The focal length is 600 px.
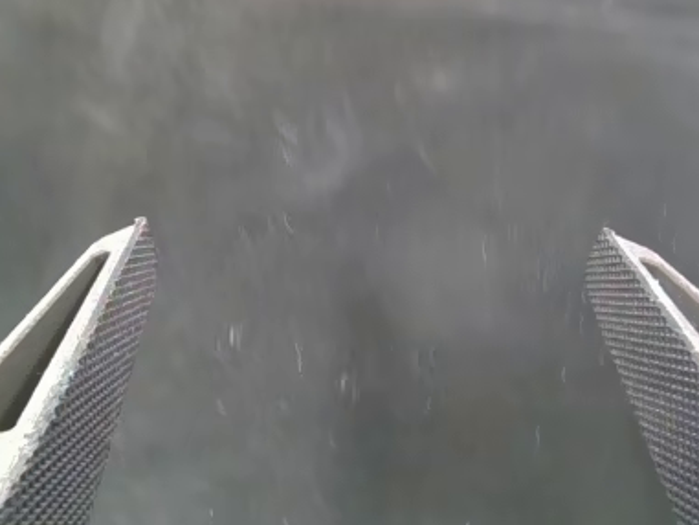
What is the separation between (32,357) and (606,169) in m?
0.26

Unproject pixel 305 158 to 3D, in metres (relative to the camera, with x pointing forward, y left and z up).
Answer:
(0.264, 0.020, 0.046)

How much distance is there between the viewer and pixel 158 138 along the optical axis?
261 millimetres

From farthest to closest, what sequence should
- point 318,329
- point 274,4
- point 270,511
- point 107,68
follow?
point 274,4 → point 107,68 → point 318,329 → point 270,511

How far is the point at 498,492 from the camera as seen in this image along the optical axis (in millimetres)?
206

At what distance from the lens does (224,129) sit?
0.27 metres

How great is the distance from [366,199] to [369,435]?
100mm

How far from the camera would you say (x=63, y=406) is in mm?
85

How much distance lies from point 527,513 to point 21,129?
0.26 meters

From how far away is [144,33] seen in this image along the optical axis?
0.946 ft

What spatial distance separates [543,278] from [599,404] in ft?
0.18

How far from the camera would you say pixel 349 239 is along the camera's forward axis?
0.811 feet

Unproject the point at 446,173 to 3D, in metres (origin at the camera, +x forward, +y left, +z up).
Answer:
(0.268, -0.043, 0.039)

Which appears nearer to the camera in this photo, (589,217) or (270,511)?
(270,511)

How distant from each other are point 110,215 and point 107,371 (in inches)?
6.13

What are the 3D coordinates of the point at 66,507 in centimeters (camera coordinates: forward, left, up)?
(8.5, 4.2, -3.6)

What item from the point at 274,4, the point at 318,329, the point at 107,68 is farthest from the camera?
the point at 274,4

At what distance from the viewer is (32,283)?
0.22 metres

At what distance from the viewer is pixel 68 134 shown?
257 millimetres

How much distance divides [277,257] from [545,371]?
0.11 meters

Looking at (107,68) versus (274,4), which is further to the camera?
(274,4)

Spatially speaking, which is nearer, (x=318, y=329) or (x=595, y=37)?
(x=318, y=329)

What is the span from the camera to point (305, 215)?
0.25 m
